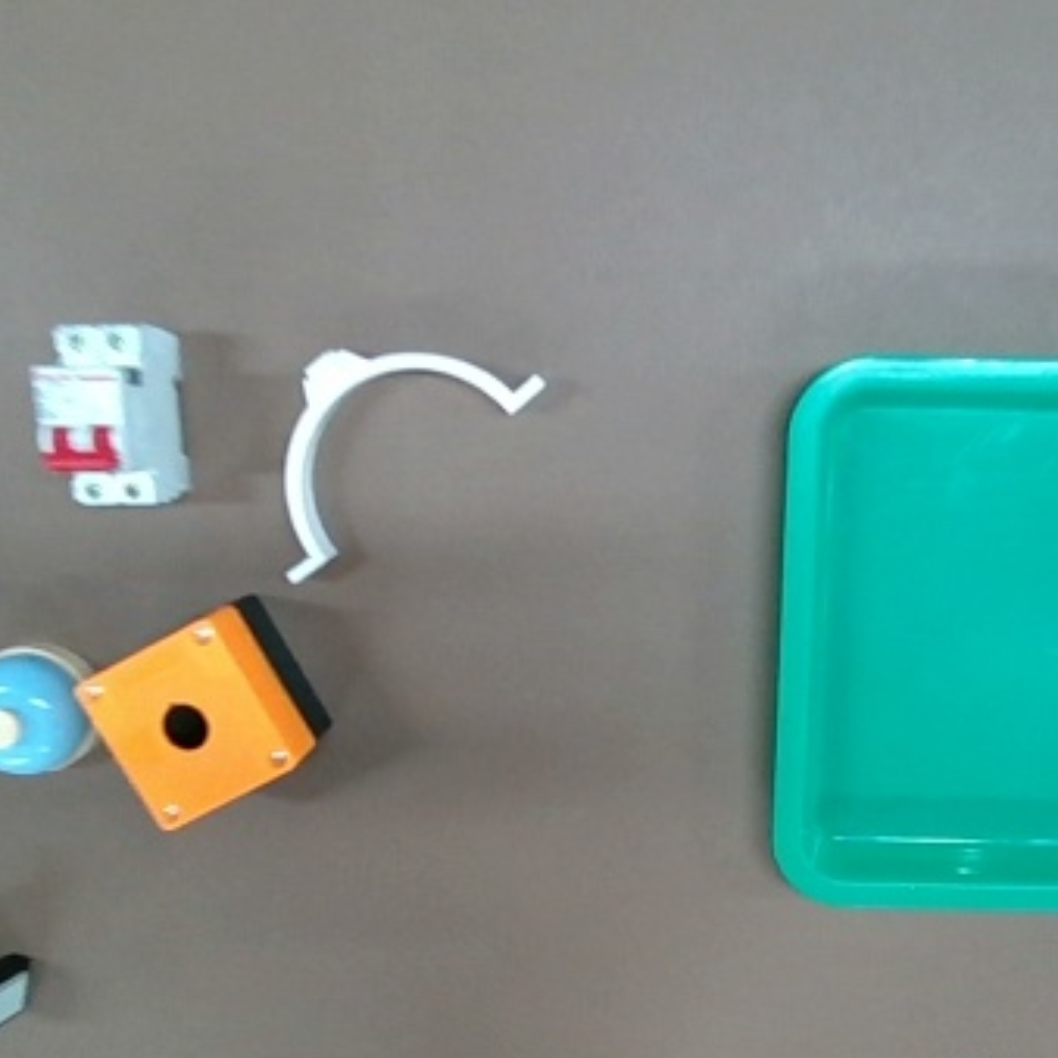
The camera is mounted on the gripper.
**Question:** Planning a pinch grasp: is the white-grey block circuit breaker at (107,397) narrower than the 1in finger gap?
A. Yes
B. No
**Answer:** B. No

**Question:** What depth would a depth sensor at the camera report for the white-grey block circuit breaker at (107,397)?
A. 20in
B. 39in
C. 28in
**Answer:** A. 20in

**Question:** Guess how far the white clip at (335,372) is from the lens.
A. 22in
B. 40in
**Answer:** A. 22in

